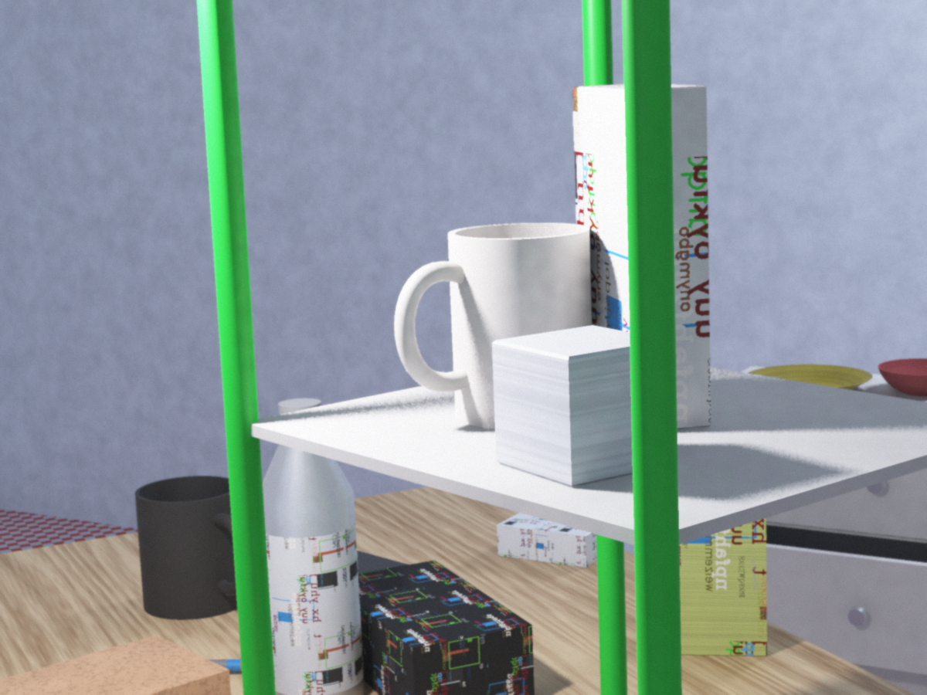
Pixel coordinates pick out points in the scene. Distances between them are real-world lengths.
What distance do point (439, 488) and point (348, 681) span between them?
478mm

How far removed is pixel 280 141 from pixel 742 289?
1.380 metres

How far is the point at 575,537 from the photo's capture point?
4.918 ft

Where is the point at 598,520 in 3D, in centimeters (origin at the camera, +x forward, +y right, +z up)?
(67.8, 5.4, -7.0)

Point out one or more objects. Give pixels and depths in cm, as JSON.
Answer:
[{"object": "mug", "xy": [497, 303], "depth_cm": 83.2}]

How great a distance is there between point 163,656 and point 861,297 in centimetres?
292.9

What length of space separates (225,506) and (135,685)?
0.303m

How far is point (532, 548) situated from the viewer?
1.524m

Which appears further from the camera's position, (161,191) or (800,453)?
(161,191)

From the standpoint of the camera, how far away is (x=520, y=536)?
1.528 meters

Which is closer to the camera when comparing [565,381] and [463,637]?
[565,381]

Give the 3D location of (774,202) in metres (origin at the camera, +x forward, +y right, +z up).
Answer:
(3.922, 0.724, 0.337)

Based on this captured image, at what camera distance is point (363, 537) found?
5.313 ft

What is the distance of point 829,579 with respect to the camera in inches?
94.51

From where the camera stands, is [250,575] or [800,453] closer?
[800,453]

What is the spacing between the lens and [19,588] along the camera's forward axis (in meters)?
1.507

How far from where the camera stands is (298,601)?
1175 millimetres

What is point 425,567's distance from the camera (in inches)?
52.05
